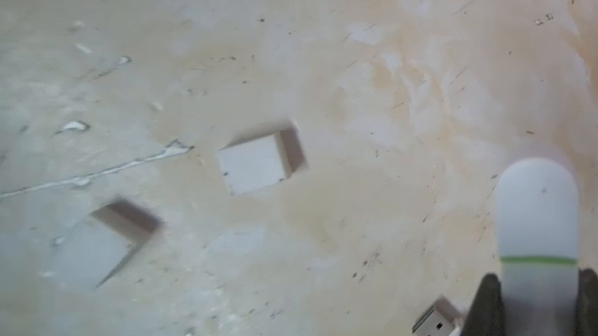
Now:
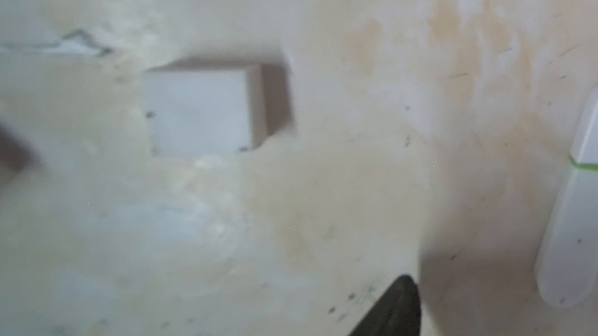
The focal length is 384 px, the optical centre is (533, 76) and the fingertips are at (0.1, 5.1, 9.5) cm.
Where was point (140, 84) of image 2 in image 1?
[218, 157]
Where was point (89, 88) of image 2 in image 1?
[186, 170]
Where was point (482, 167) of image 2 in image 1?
[427, 157]
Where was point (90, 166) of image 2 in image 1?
[194, 216]
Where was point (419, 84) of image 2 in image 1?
[375, 117]
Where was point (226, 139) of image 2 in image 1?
[271, 177]
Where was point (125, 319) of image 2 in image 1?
[227, 312]
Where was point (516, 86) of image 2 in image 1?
[435, 102]
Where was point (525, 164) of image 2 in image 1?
[454, 148]
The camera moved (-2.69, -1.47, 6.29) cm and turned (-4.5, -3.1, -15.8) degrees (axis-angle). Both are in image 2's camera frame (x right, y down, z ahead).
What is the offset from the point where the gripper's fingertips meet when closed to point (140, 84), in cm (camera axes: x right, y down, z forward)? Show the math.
Same point in image 1: (218, 157)
Lens distortion: small
Corrected for the turn = (218, 157) rotated by (4.5, 3.1, 15.8) degrees = (247, 42)
Shift in x = 247 - 140 = 107 px
Pixels from centre = 247 - 533 = -286 px
Depth = (focal length × move right - pixels from centre × move ahead) / shift = (384 × (-2.69) - (-286) × 6.29) / 107 = (-1032.96 - (-1798.94)) / 107 = 765.98 / 107 = 7.2 cm
Right of the camera = (x - centre x) × depth / focal length = (140 - 533) × 7.2 / 384 = -7.4 cm
Down from the camera = (y - centre y) × depth / focal length = (84 - 76) × 7.2 / 384 = 0.1 cm
Offset = (right, down, depth) - fingertips = (-7.4, 0.1, 7.2) - (0.1, 5.1, 9.5) = (-7.5, -5.0, -2.3) cm
Between the fingers? no
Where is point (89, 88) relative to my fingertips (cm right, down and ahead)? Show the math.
Same point in image 1: (186, 170)
Lens distortion: small
Corrected for the turn = (186, 170) rotated by (4.5, 3.1, 15.8) degrees = (216, 46)
Shift in x = 216 - 89 = 127 px
Pixels from centre = 216 - 533 = -317 px
Depth = (focal length × move right - pixels from centre × move ahead) / shift = (384 × (-2.69) - (-317) × 6.29) / 127 = (-1032.96 - (-1993.93)) / 127 = 960.97 / 127 = 7.6 cm
Right of the camera = (x - centre x) × depth / focal length = (89 - 533) × 7.6 / 384 = -8.8 cm
Down from the camera = (y - centre y) × depth / focal length = (88 - 76) × 7.6 / 384 = 0.2 cm
Offset = (right, down, depth) - fingertips = (-8.8, 0.2, 7.6) - (0.1, 5.1, 9.5) = (-8.9, -4.9, -1.9) cm
Between the fingers? no
